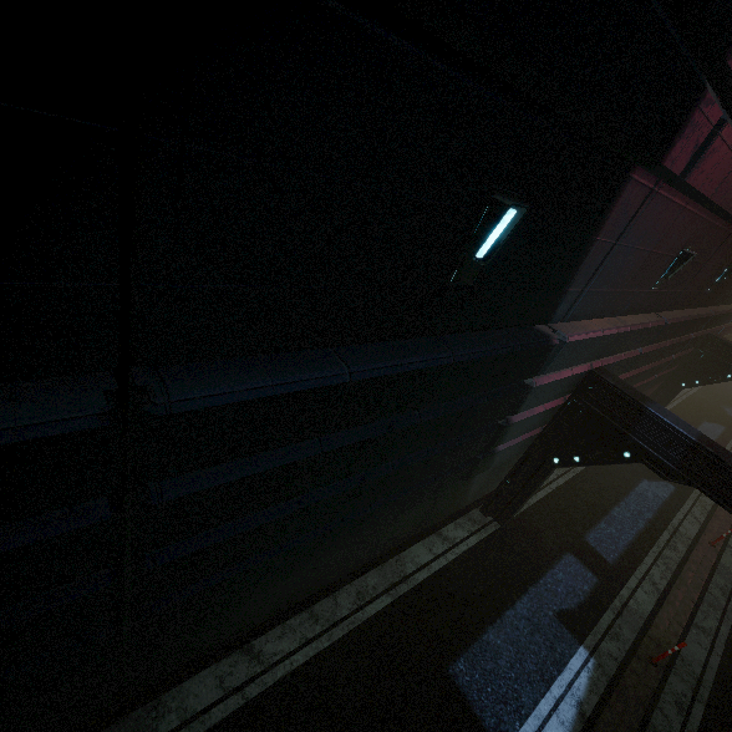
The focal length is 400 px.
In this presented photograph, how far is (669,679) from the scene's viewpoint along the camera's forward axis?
8880 mm

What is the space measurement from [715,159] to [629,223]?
1243mm

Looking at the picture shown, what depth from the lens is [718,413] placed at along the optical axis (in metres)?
23.8

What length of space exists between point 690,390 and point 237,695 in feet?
98.3

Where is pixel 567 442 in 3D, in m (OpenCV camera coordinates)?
(4.49, 1.72, 8.97)

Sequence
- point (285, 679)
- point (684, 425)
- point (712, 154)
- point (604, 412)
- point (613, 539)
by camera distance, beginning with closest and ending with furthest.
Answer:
1. point (712, 154)
2. point (285, 679)
3. point (684, 425)
4. point (604, 412)
5. point (613, 539)

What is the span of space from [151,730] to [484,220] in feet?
25.5

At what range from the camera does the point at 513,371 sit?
583 cm

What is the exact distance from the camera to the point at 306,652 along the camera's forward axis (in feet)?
22.6

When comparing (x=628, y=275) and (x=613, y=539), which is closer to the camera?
(x=628, y=275)

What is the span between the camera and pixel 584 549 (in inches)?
439

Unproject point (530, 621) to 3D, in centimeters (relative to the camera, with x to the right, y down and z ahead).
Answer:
(362, 563, 882)

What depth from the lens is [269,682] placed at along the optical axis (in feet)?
20.9

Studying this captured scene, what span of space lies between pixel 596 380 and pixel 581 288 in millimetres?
3243

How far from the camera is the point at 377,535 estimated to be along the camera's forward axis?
25.5ft

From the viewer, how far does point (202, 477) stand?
10.7ft

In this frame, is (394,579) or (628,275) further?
(394,579)

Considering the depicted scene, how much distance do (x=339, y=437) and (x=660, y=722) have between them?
9624mm

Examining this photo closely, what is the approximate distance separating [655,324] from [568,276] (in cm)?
588

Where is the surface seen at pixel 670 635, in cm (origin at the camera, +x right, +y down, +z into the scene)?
(736, 652, 977)

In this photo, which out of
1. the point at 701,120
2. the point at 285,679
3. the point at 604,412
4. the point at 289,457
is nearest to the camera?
the point at 289,457

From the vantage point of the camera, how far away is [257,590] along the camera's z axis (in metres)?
5.89

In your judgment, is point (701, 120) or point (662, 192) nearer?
point (701, 120)
